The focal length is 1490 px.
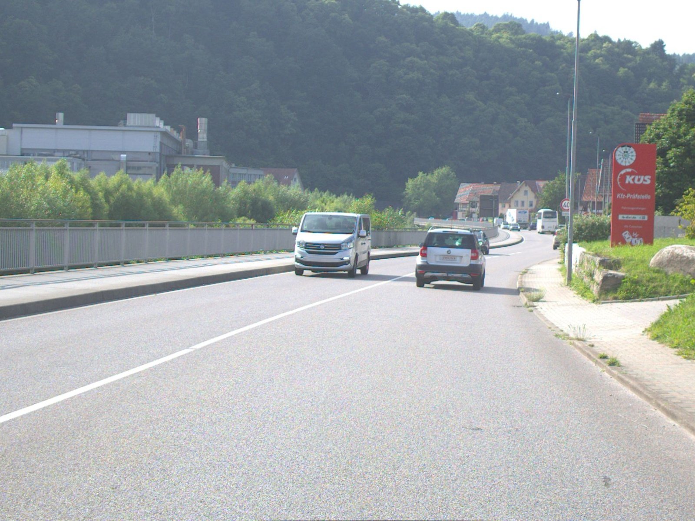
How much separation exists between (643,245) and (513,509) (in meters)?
27.2

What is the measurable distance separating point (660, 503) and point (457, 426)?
10.3 feet

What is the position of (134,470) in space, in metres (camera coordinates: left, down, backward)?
(1.26, 1.23, -8.82)

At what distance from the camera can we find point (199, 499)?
25.9 feet

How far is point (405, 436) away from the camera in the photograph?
10.6 meters

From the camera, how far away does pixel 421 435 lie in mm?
10711

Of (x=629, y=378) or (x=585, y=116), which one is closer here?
(x=629, y=378)

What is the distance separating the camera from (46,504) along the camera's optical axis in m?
7.66

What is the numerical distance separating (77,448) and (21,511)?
6.44 feet

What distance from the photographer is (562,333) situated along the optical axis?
21977mm

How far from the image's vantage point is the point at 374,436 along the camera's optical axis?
10.5m

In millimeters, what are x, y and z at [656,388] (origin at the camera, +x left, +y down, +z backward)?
(-2907, 1199, -13995)

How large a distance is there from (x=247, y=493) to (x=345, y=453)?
1534 mm

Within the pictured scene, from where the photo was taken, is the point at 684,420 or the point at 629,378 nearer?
the point at 684,420

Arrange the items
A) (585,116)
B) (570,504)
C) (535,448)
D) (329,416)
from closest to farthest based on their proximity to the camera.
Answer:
(570,504) → (535,448) → (329,416) → (585,116)

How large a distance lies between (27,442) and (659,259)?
2455 centimetres

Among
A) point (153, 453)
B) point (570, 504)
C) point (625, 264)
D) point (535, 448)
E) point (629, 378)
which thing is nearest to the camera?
point (570, 504)

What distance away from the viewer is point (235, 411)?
1167cm

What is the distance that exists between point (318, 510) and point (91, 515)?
45.4 inches

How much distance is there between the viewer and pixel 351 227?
45.4 metres

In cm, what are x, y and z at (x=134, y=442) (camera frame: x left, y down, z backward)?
(140, 119, -980)

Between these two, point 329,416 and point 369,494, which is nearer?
point 369,494

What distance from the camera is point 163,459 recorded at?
9.21m
